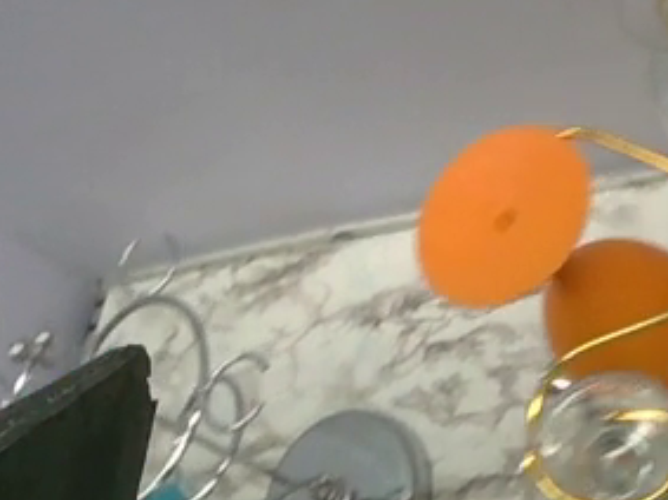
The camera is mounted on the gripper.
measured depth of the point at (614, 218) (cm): 72
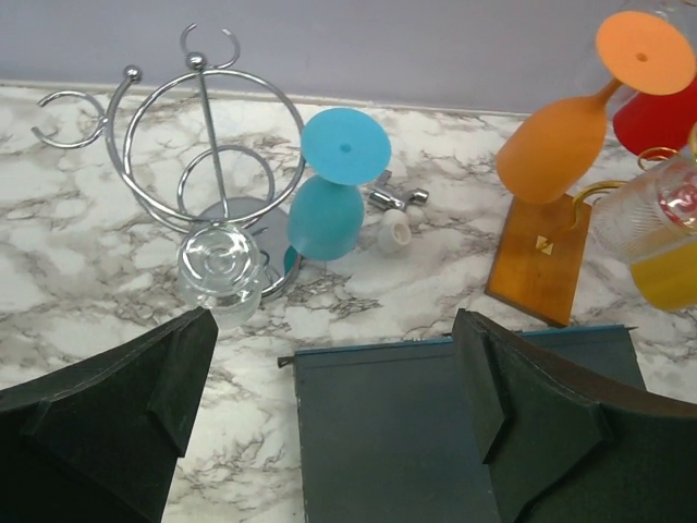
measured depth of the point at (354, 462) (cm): 45
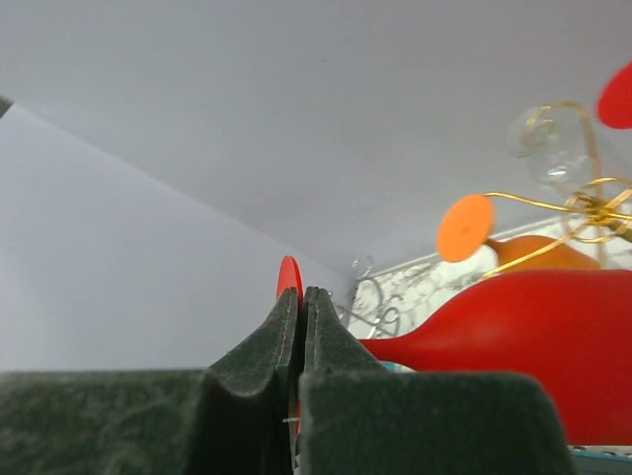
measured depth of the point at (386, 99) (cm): 63
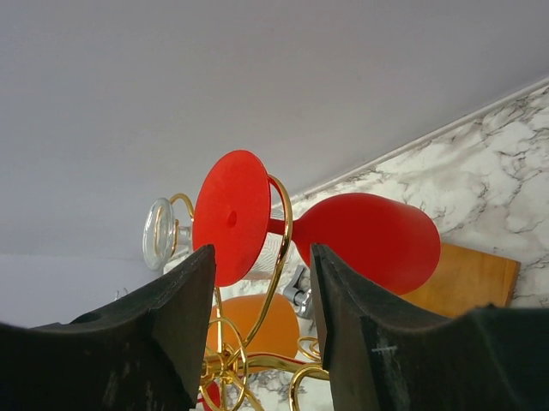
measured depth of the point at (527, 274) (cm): 36
